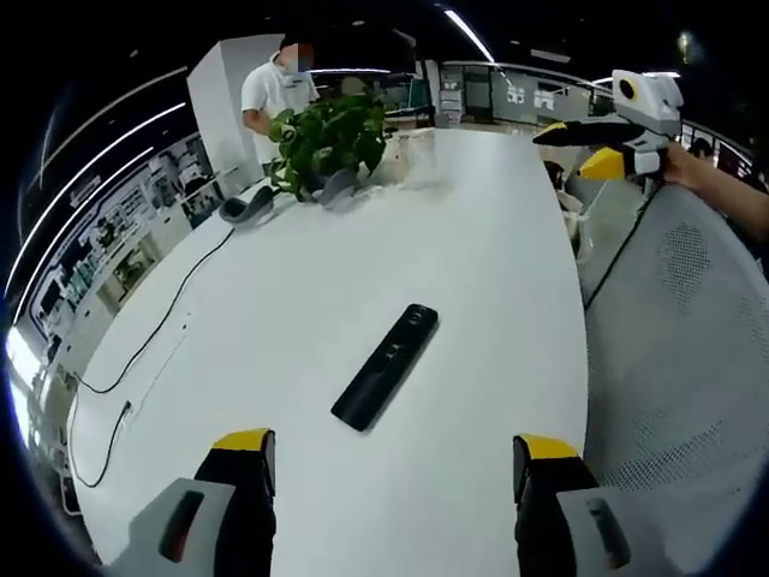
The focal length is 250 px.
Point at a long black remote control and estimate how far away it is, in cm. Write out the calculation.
Pixel: (377, 379)
Edge pixels: (373, 354), (403, 376)
Apparent size = sqrt((403 - 373)^2 + (376 - 354)^2) = 37 px
Real size: about 3.7 cm
Depth = focal length * real size / apparent size = 250 * 3.7 / 37 = 25.0 cm
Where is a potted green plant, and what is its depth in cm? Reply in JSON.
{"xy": [338, 135], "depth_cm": 47.7}
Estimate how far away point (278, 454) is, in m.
0.20
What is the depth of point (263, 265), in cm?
42.0
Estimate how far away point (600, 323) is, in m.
0.24
